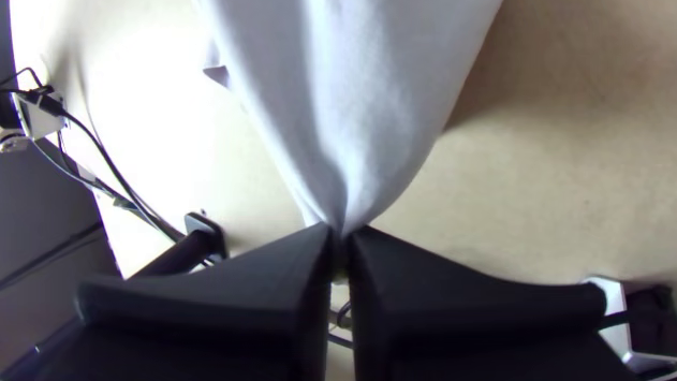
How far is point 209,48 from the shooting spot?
222 mm

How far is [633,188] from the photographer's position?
0.143 m

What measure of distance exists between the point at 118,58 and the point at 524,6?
32.9 cm

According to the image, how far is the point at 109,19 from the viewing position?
270mm

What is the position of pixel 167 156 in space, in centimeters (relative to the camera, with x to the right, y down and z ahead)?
(-15.2, -2.7, 30.5)

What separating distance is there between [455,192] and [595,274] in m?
0.102

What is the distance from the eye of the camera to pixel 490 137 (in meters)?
0.170

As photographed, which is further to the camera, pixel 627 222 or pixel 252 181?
pixel 252 181

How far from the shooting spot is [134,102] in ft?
0.977

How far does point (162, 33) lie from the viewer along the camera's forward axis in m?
0.242

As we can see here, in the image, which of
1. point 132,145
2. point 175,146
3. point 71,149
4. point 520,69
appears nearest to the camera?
point 520,69

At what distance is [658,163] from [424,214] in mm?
135

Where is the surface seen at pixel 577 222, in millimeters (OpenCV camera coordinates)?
(126, 22, 166)

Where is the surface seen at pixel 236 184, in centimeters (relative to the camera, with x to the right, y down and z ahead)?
(-7.7, -0.4, 27.3)

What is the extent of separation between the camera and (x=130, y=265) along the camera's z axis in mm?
491

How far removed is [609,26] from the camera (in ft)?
0.383

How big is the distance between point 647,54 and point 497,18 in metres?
0.076

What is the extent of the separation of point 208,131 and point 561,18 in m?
0.240

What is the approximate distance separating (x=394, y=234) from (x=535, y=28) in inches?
5.62

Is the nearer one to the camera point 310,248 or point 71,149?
point 310,248

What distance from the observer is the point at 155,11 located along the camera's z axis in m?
0.235

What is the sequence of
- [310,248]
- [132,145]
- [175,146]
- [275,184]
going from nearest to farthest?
1. [310,248]
2. [275,184]
3. [175,146]
4. [132,145]

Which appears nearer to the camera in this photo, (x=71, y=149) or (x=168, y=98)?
(x=168, y=98)
